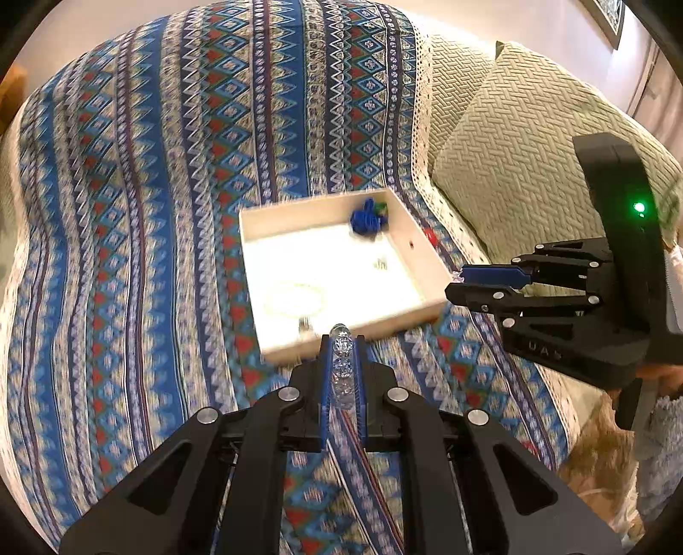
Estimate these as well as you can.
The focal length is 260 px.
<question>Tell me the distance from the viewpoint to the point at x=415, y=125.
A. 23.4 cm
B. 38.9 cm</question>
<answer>B.</answer>
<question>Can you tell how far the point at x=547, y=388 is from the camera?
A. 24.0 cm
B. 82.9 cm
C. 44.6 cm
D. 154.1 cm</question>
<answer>A.</answer>
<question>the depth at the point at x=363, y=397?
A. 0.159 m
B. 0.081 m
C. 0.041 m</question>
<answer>B.</answer>
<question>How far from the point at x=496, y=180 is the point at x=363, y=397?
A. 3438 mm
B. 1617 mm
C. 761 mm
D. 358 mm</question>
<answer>D.</answer>
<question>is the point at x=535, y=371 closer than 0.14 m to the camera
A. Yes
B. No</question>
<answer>B.</answer>
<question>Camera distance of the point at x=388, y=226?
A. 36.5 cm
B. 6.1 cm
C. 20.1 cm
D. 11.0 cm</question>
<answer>A.</answer>
